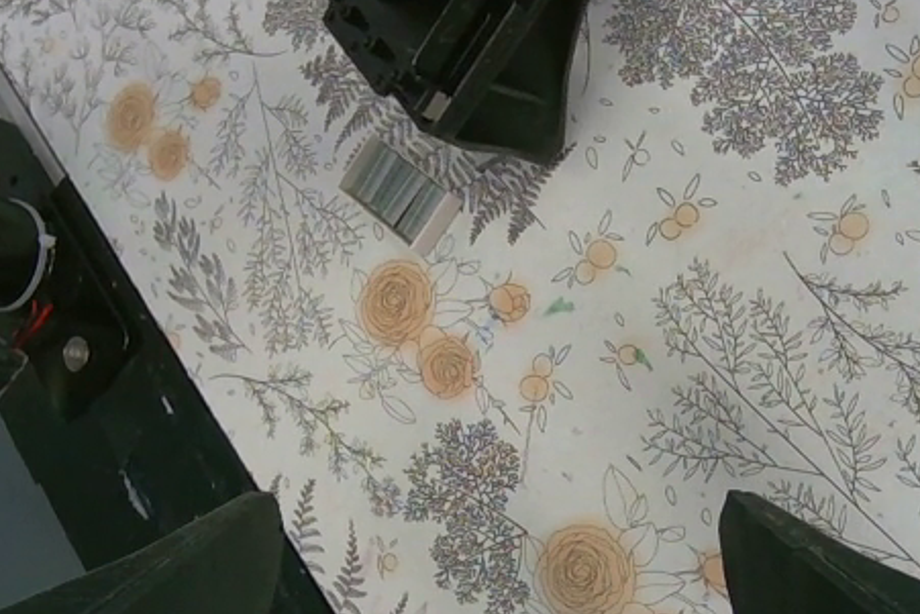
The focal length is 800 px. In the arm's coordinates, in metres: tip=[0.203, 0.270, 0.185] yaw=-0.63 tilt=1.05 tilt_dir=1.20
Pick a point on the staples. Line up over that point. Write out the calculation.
Staples: at (394, 184)
Going straight down, the gripper lands at: (694, 506)
Gap right in the picture ≈ -0.125 m
Gap up in the picture ≈ 0.141 m
Picture right, in the arm's axes = (cos(yaw), sin(yaw)) = (cos(-0.63), sin(-0.63)) = (0.808, -0.589)
Picture up, in the arm's axes = (-sin(yaw), cos(yaw)) = (0.589, 0.808)
Move = gap right × picture right + gap up × picture up = -0.125 × (0.808, -0.589) + 0.141 × (0.589, 0.808) = (-0.018, 0.188) m
Target = tip + move = (0.203, 0.270) + (-0.018, 0.188) = (0.185, 0.458) m
Distance to move = √((-0.018)² + 0.188²) = 0.189 m
Lined up already (within 0.02 m)? 0.189 ≥ 0.02, so no
